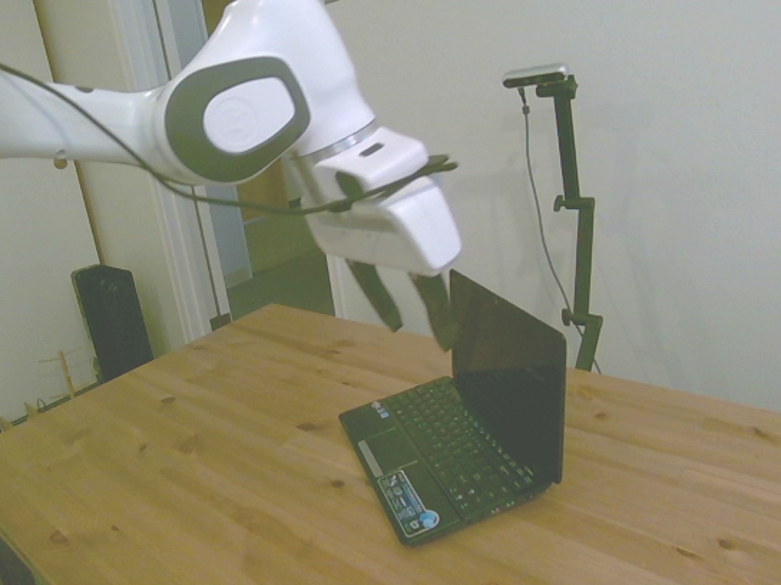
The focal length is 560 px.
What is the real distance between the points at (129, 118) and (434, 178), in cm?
26.6
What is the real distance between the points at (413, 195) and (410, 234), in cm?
3.0
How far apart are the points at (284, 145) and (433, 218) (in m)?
0.13
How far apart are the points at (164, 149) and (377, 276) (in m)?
0.25
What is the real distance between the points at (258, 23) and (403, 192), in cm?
16.6
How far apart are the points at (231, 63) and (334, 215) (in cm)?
18.9
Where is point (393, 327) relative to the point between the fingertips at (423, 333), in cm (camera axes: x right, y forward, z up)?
-2.8, 3.0, 0.1
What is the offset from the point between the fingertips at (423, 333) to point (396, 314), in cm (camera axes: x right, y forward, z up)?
-2.5, 3.0, 1.5
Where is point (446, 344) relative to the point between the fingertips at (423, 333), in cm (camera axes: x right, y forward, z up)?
1.5, -4.7, -0.3
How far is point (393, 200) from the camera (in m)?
0.42
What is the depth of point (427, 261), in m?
0.44
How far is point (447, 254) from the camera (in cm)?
43.7
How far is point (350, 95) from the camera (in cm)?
45.3
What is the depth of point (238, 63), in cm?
39.6
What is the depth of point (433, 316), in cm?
49.7
